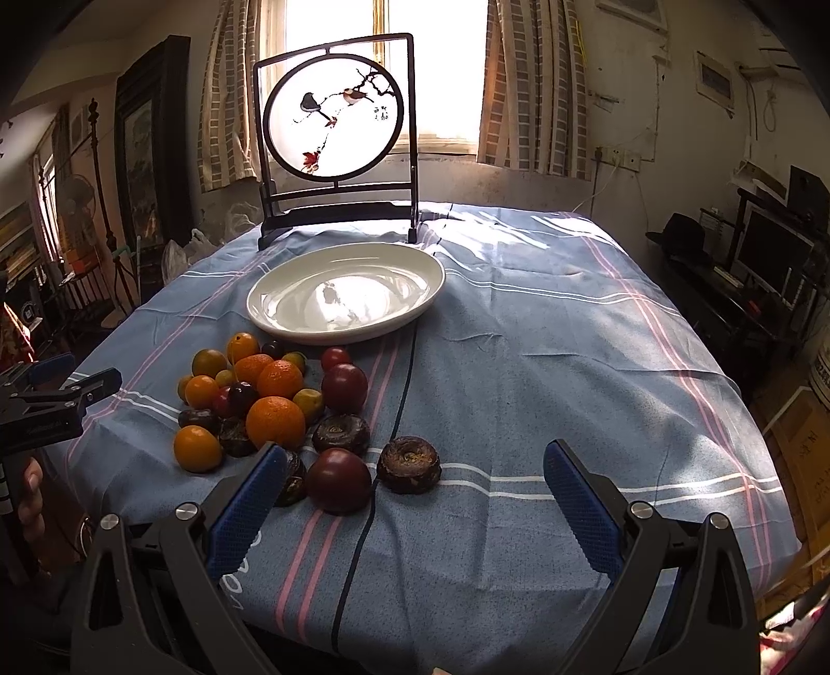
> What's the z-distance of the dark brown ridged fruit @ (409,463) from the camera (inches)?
Around 3.6 inches.
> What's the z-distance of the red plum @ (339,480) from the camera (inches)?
Around 3.2 inches.
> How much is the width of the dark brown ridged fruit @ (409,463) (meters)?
That'd be about 0.019 meters.
